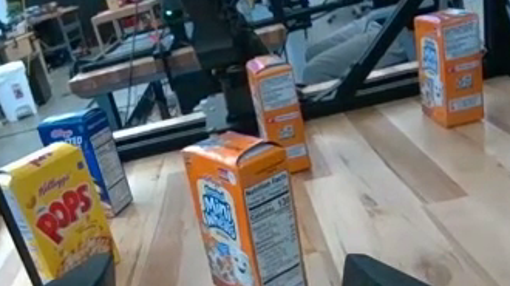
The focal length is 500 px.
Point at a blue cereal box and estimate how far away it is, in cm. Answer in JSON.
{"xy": [79, 127], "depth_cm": 55.6}
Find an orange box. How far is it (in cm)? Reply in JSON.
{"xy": [237, 163], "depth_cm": 31.6}
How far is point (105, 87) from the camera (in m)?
1.79
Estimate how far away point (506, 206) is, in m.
0.41
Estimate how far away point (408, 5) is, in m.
0.67
